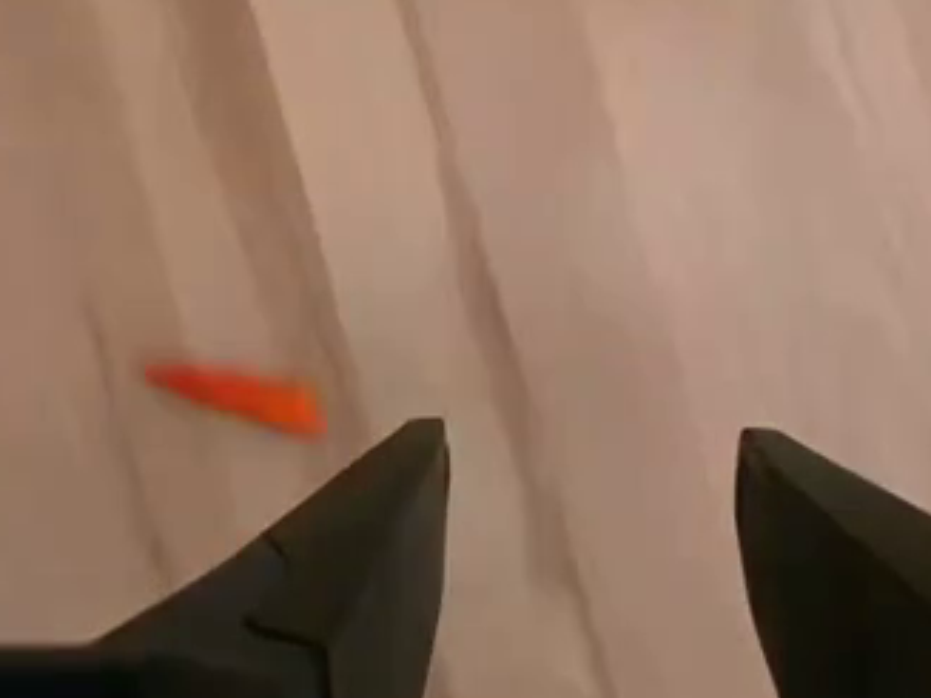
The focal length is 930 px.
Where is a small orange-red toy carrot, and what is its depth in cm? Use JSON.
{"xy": [240, 394], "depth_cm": 26.8}
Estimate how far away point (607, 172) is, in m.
0.275
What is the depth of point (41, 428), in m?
0.275
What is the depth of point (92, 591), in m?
0.275
